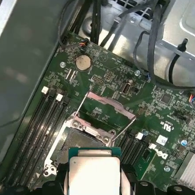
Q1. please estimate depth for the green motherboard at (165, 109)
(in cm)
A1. It's roughly 24.9 centimeters from the lens.

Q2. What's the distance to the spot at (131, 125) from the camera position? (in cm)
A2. The camera is 24.7 centimeters from the spot at (131, 125).

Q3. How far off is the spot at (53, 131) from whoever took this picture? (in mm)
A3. 239 millimeters, roughly.

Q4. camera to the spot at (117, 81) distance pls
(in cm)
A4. Approximately 24.4 centimeters.

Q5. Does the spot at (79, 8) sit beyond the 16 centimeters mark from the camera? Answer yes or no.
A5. yes

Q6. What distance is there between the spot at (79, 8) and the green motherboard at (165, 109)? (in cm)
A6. 18.5 centimeters or so.

